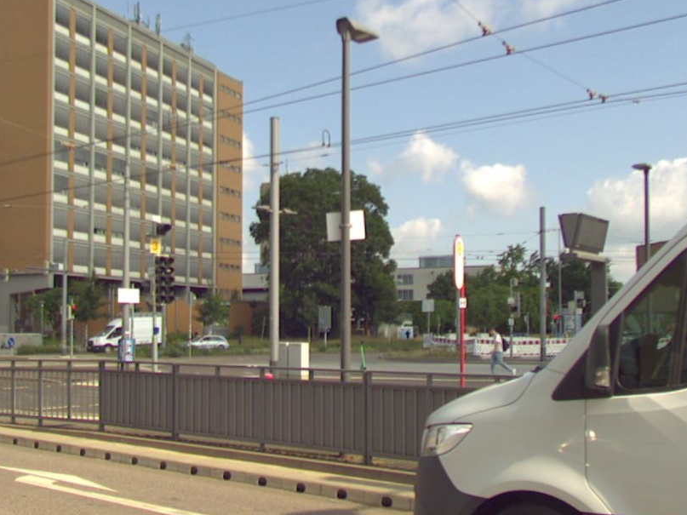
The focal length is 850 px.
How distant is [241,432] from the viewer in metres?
9.63

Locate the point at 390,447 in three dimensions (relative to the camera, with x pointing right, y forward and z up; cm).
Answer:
(45, 854, -186)

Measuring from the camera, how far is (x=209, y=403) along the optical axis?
9.99 metres

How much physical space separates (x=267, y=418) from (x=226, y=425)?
0.68 metres

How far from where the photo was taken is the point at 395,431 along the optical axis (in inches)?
336

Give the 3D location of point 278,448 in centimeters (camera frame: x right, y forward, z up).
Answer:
(-74, 931, -206)

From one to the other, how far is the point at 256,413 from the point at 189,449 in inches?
42.0

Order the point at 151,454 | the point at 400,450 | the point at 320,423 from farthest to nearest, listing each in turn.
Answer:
the point at 151,454 > the point at 320,423 > the point at 400,450

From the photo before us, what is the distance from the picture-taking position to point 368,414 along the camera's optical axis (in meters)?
8.66

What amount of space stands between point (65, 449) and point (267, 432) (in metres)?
3.00

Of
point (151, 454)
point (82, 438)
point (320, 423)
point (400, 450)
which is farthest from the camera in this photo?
point (82, 438)

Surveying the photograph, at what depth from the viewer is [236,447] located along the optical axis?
10.1 metres

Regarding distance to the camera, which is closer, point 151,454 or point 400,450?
point 400,450

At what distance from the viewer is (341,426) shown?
29.1 ft

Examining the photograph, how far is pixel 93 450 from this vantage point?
33.4ft

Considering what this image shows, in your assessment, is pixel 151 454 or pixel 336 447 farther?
pixel 151 454

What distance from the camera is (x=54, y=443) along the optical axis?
10.9m

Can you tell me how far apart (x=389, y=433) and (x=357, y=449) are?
435mm

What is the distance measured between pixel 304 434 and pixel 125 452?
2513 mm

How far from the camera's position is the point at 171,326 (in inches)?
2373

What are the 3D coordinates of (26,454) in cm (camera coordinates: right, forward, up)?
(-416, 1065, -252)

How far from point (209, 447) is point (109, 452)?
51.7 inches

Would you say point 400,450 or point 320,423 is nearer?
point 400,450
